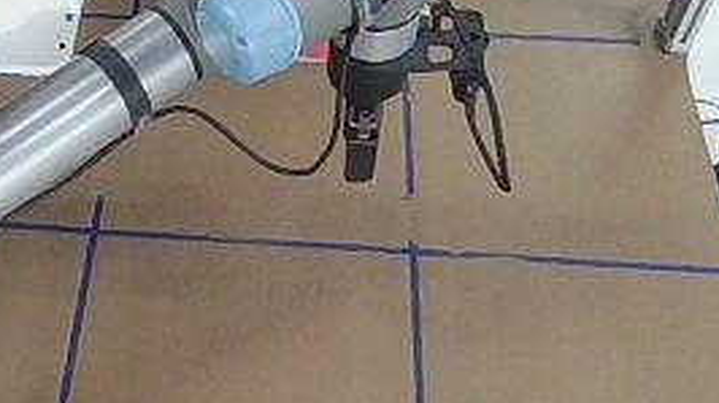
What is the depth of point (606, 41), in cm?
145.3
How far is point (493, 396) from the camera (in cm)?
112.3
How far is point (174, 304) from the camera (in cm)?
119.2
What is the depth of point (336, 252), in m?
1.233
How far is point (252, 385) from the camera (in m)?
1.126
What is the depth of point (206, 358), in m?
1.148
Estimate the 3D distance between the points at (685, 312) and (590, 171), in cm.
22.8
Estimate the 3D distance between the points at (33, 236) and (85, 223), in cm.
6.6
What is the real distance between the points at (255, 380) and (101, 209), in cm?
31.1
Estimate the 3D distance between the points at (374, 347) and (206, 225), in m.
0.263
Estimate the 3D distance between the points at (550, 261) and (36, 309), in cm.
62.9
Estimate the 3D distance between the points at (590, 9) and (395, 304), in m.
0.630
